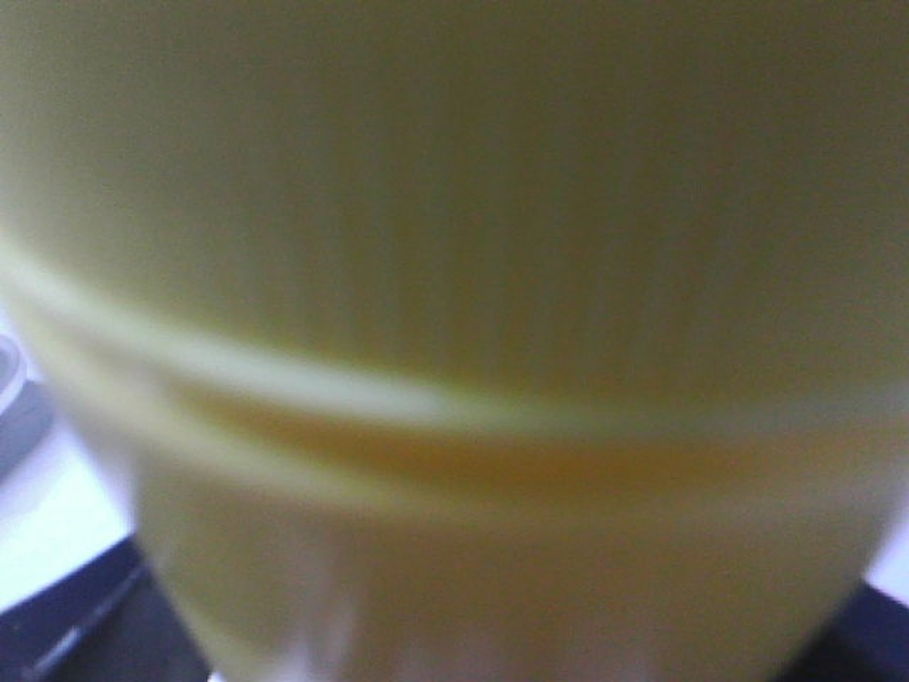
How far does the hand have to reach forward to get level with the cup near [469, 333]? Around 7.4 cm.
